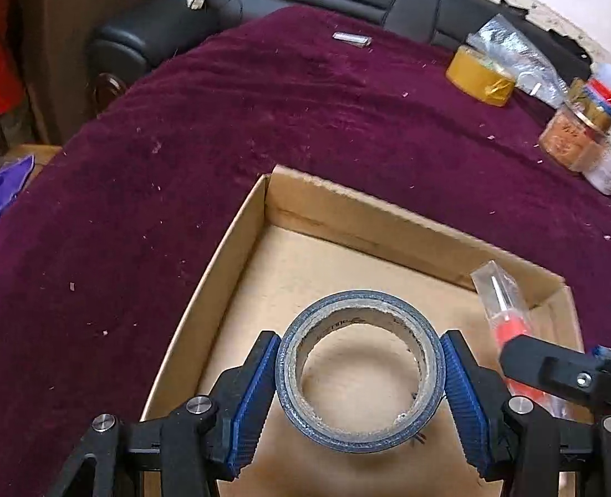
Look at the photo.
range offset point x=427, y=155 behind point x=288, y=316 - 0.11 m
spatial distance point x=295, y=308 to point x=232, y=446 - 0.10 m
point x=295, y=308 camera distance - 0.17 m
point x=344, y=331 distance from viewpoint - 0.17 m
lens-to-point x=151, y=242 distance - 0.17 m
